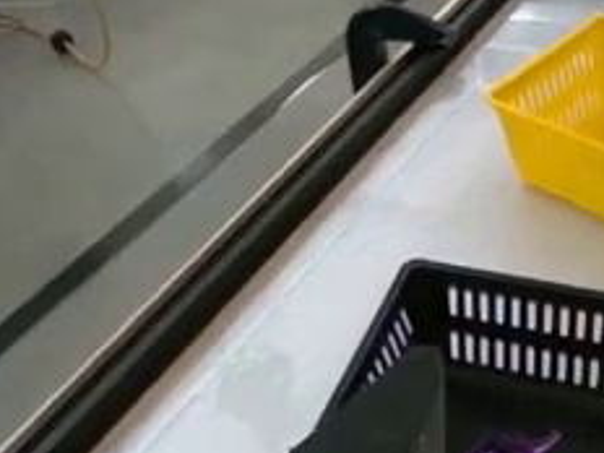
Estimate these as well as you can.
How much distance separates the camera from the surface at (14, 329)? Roughly is fine.
Answer: I'd estimate 6 ft.
